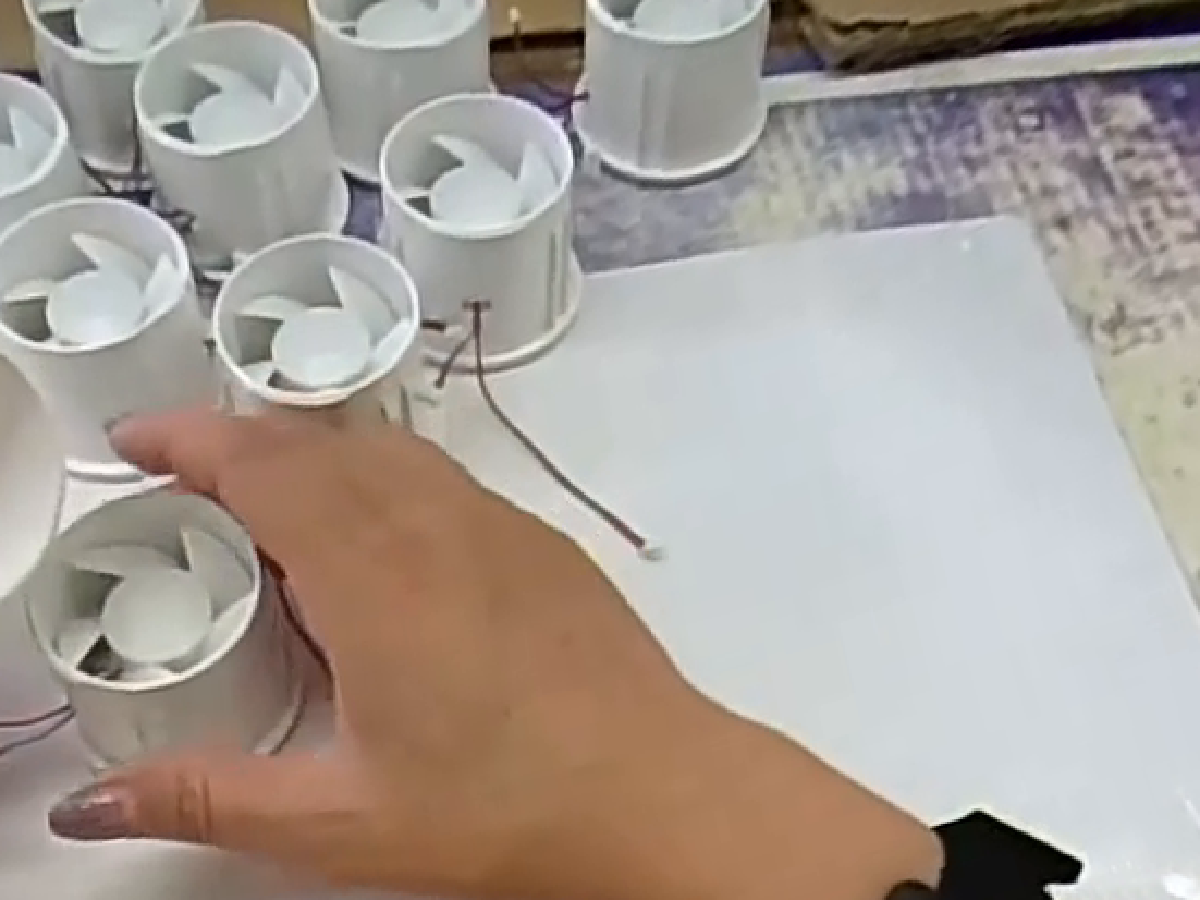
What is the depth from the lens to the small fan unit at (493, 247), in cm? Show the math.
Edges: (490, 93), (491, 368)
Real size across the view ~ 7.5 cm
Size in the image = sqrt((491 - 490)**2 + (368 - 93)**2) = 275 px
Focal length ~ 1390 px
Depth = focal length * real size / size in the image = 1390 * 7.5 / 275 = 37.9 cm
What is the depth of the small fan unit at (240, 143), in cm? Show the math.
Edges: (202, 25), (259, 248)
Real size across the view ~ 6.6 cm
Size in the image = sqrt((259 - 202)**2 + (248 - 25)**2) = 230 px
Depth = focal length * real size / size in the image = 1390 * 6.6 / 230 = 39.9 cm
